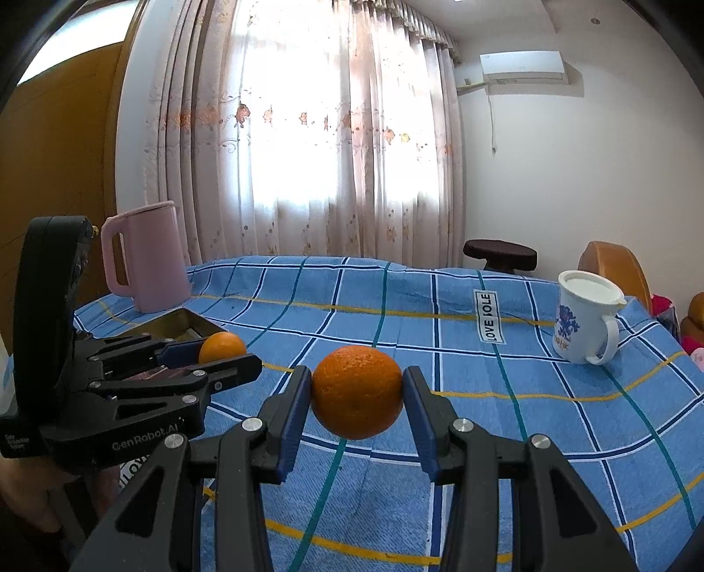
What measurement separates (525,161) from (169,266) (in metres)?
2.56

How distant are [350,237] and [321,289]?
43.45 inches

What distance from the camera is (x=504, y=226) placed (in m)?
2.11

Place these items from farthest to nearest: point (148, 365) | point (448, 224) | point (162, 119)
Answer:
point (448, 224) → point (162, 119) → point (148, 365)

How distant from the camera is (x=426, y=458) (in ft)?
0.23

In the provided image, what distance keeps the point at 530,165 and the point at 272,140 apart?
2.07 metres

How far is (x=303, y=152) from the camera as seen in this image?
3.983ft

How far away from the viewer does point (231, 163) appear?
989mm

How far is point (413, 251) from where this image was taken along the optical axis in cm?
208.6

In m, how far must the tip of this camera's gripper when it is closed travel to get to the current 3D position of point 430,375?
0.16

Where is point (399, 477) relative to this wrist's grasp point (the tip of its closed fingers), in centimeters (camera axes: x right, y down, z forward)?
(3.0, 8.5, 2.8)

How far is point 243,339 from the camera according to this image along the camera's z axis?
1.122 ft

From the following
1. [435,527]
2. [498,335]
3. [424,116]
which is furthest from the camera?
[424,116]

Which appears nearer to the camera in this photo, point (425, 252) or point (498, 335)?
point (498, 335)

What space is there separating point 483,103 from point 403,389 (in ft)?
9.22

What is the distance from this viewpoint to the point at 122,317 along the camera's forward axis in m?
0.41

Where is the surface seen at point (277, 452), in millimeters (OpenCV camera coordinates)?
(-22, 43, 67)

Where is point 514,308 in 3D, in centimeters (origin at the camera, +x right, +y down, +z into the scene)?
(23.4, 0.8, 34.7)

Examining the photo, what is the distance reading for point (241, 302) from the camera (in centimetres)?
45.7

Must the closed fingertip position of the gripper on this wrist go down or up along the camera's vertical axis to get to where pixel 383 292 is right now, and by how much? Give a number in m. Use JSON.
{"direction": "up", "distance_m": 0.052}

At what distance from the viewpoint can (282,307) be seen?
0.43 m

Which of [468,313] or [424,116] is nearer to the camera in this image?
[468,313]

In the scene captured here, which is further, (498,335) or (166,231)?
(166,231)

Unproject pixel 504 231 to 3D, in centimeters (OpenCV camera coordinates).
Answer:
(136.2, -64.7, 212.5)

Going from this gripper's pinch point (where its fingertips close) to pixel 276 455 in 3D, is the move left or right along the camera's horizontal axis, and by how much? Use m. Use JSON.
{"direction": "left", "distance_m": 0.024}

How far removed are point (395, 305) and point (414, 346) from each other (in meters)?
0.10

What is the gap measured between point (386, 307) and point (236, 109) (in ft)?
3.85
